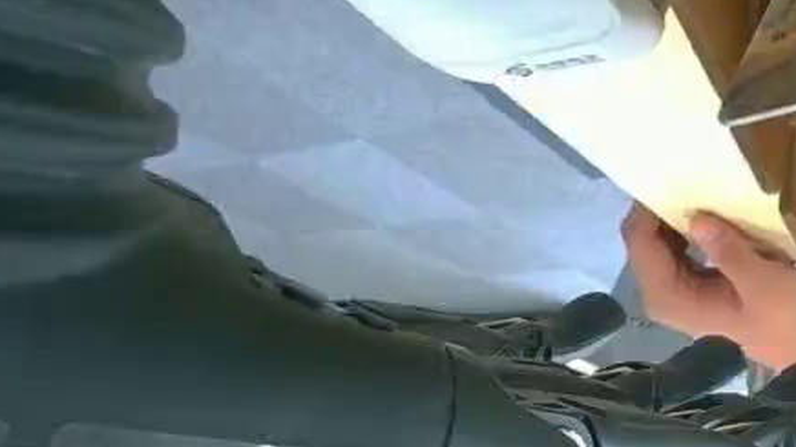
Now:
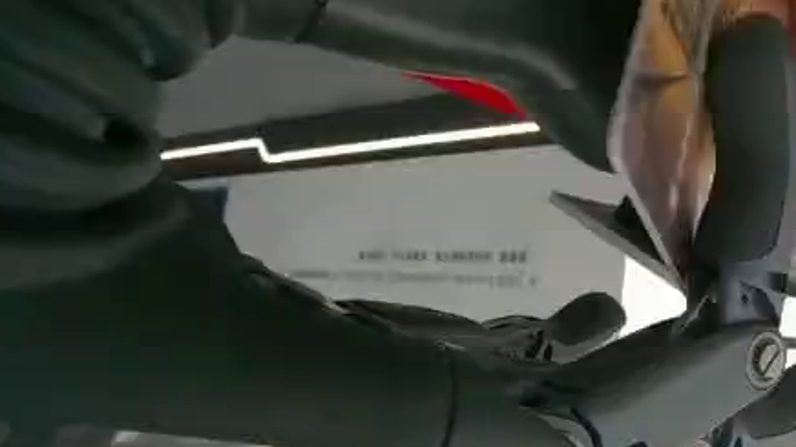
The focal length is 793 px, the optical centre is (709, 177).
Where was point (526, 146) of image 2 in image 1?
hidden
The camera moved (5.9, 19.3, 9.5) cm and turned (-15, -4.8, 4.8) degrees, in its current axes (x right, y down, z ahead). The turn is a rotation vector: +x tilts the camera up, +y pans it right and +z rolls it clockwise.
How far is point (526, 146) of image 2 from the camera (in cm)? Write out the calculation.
In image 1: hidden, so can't triangulate
Depth by eye ≈ 351.1 cm
